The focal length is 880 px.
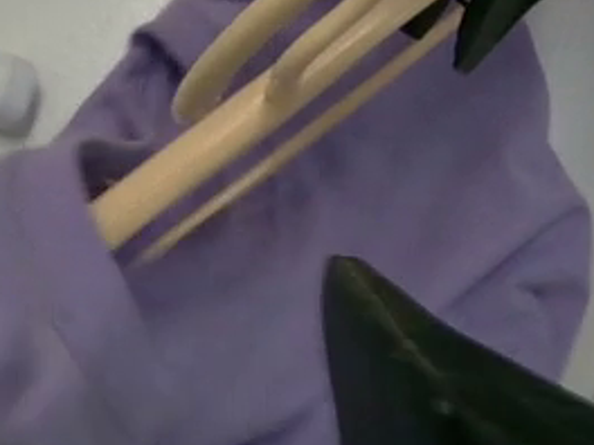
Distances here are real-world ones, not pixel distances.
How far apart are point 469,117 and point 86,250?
20.6 cm

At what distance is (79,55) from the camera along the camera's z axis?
1.200ft

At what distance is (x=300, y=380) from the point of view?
1.053ft

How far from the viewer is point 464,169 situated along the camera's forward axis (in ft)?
1.169

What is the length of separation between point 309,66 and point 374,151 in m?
0.140

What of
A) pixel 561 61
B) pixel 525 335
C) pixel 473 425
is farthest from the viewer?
pixel 561 61

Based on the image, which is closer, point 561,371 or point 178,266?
point 178,266

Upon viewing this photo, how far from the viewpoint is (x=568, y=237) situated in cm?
36.1

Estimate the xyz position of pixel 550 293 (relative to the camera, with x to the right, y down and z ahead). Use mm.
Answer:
(98, 27, 361)

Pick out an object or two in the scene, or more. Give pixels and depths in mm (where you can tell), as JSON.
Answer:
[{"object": "hanger", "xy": [280, 91]}, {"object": "t-shirt", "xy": [223, 416], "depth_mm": 309}]

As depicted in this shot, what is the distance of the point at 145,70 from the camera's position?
1.083 ft

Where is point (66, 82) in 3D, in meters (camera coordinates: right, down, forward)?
(-0.098, -0.060, 0.364)

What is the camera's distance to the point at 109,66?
1.205 ft

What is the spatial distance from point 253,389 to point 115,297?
4.94 inches

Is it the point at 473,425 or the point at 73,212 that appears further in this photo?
the point at 73,212

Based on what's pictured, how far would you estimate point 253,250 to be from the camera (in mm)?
324

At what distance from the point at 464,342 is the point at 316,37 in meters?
0.120

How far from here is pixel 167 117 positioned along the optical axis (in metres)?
0.325
